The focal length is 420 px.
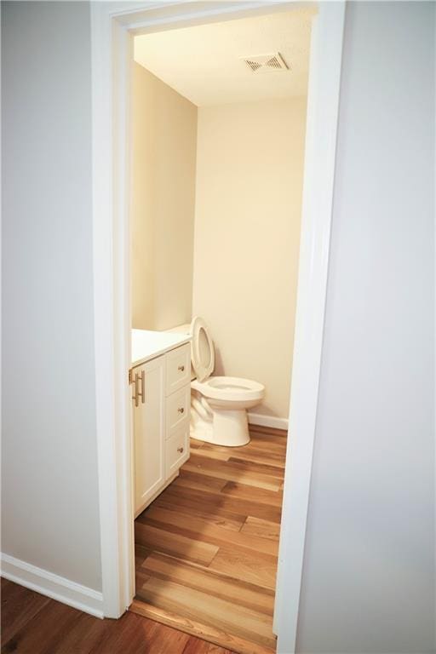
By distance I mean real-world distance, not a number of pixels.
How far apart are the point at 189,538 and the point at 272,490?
667 mm

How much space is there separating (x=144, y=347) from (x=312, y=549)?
4.24 ft

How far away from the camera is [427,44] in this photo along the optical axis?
1.04m

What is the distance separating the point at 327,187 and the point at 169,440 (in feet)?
5.88

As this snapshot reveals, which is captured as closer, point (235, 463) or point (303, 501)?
point (303, 501)

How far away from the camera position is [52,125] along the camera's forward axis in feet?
4.79

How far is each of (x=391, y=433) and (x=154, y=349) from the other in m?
1.32

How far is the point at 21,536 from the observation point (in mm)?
1844

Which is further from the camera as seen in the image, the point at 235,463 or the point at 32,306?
the point at 235,463

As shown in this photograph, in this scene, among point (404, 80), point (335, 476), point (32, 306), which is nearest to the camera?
point (404, 80)

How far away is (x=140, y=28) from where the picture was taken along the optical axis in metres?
1.37

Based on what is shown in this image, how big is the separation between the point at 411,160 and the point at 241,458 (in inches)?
93.5

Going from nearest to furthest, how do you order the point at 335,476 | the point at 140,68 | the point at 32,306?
the point at 335,476 < the point at 32,306 < the point at 140,68

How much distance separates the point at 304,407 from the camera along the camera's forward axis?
128 centimetres

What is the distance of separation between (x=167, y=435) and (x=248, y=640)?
1096 millimetres

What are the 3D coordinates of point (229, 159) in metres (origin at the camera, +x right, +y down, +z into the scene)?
(0.09, -1.37, 3.43)

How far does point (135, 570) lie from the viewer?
1.94m

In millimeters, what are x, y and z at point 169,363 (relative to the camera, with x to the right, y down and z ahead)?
(-275, 203, 2355)

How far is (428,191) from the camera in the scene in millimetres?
1085

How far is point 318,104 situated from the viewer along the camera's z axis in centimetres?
114

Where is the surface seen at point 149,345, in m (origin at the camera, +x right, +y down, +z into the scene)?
(-0.38, 0.10, 2.30)

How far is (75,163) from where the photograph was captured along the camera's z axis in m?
1.44

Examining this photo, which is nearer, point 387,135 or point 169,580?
point 387,135
